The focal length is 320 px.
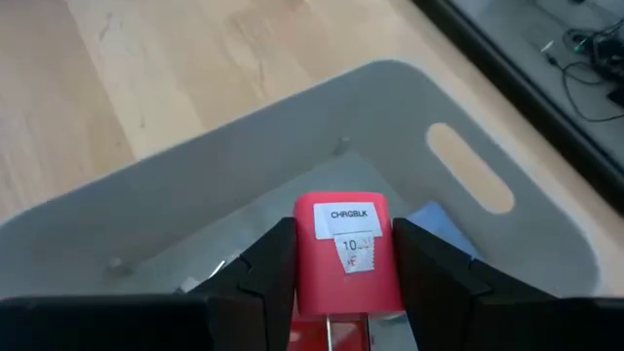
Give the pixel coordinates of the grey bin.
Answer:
(468, 175)

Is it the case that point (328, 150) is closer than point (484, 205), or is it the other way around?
point (484, 205)

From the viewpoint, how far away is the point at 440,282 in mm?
69

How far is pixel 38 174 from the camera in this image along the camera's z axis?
18.4 centimetres

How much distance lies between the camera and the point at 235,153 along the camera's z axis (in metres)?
0.147

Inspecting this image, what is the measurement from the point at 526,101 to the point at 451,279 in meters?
0.288

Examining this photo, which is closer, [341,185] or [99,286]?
[99,286]

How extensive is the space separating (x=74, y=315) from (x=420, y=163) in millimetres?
187

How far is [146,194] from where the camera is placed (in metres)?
0.128

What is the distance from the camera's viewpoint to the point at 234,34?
264 mm

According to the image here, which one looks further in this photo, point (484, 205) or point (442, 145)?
point (442, 145)

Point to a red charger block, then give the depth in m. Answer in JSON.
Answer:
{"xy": [346, 251], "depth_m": 0.091}

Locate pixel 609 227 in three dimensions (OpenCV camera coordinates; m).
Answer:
(0.233, 0.040, 0.247)

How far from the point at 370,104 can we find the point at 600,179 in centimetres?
22.5

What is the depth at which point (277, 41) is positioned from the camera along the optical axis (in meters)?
0.270

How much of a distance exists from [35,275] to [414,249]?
12.6cm

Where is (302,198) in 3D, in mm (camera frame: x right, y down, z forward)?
(-3, 7, 101)

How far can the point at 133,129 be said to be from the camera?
8.21 inches

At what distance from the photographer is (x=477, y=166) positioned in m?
0.249
